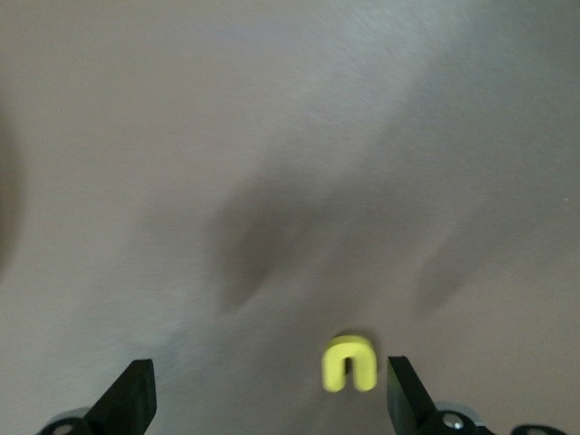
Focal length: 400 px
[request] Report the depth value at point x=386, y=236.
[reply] ~18 cm
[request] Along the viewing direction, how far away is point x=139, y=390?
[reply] ~13 cm
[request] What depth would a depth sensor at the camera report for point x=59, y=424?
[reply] ~10 cm
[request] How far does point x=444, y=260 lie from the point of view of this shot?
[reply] ~18 cm
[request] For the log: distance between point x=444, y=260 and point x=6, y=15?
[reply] ~23 cm
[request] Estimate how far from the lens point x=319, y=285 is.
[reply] ~19 cm
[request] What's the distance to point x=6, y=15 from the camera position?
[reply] ~18 cm
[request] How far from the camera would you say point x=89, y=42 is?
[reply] ~18 cm
